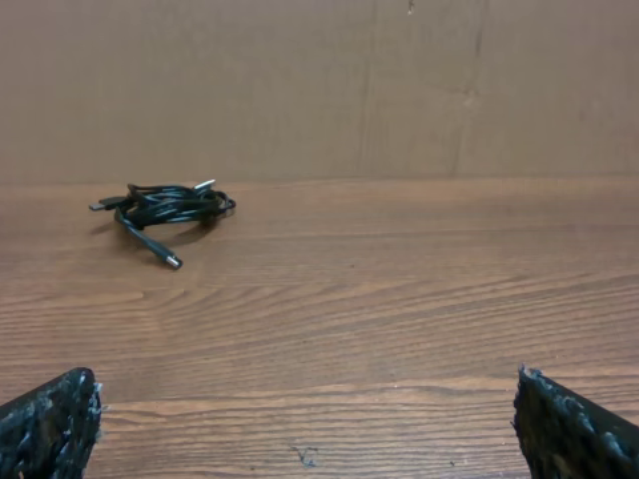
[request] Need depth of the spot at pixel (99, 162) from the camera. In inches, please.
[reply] ~22.5 in.
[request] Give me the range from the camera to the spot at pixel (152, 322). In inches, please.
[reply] ~13.8 in.
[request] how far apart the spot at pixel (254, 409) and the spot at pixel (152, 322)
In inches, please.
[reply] ~4.9 in.
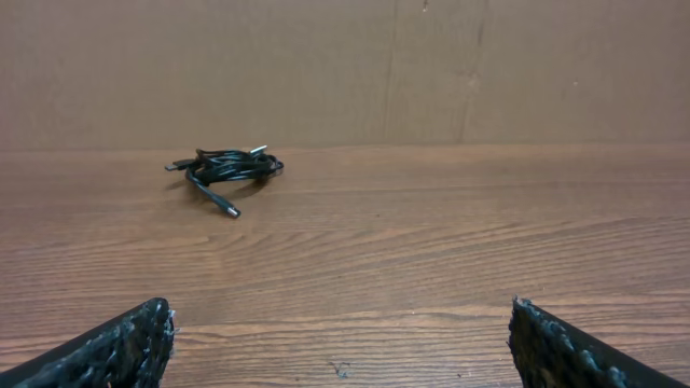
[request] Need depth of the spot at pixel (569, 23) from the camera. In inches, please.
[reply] ~22.2 in.
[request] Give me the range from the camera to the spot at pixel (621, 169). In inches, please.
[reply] ~22.4 in.
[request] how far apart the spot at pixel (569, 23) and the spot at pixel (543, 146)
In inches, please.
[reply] ~8.1 in.
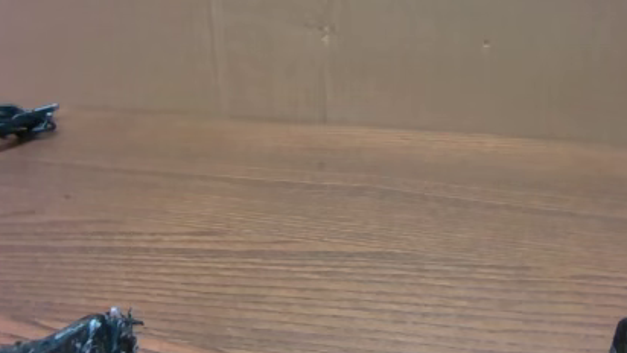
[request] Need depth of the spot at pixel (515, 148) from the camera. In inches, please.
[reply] ~21.5 in.
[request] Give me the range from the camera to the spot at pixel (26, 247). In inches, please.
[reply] ~17.4 in.
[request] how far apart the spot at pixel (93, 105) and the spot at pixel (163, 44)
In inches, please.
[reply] ~6.1 in.
